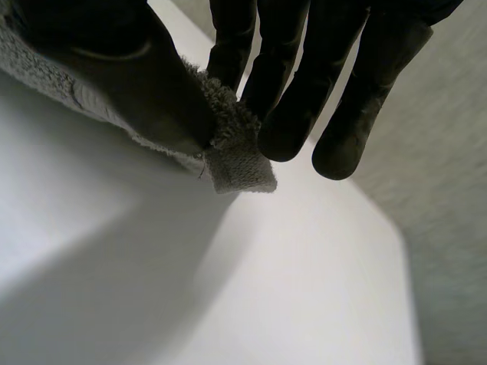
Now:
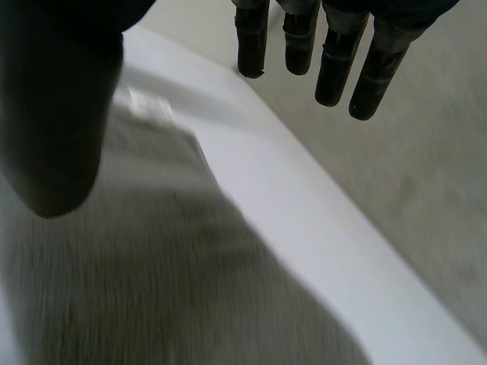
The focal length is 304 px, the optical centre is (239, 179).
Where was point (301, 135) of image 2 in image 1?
out of view
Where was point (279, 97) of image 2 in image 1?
out of view
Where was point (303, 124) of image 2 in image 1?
out of view
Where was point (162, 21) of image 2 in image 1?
out of view
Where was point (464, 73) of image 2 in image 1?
out of view
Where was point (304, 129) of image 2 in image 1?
out of view
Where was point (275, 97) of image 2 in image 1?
out of view
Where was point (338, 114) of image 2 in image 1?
out of view
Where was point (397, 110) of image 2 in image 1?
out of view
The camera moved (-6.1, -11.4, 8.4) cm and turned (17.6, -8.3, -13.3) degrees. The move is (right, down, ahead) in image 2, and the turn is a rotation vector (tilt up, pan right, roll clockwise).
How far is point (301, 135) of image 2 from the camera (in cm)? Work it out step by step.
Match in image 1: out of view, so can't triangulate
Depth ≈ 78.6 cm
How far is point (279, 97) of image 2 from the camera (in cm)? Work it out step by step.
Match in image 1: out of view, so can't triangulate
Depth ≈ 84.3 cm
